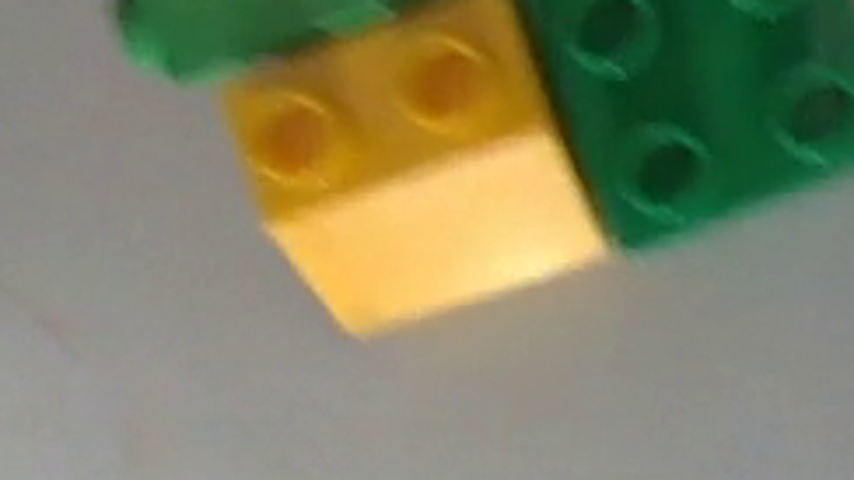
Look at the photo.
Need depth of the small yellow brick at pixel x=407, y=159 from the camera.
Approx. 0.14 m
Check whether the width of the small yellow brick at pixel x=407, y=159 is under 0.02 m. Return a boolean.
False
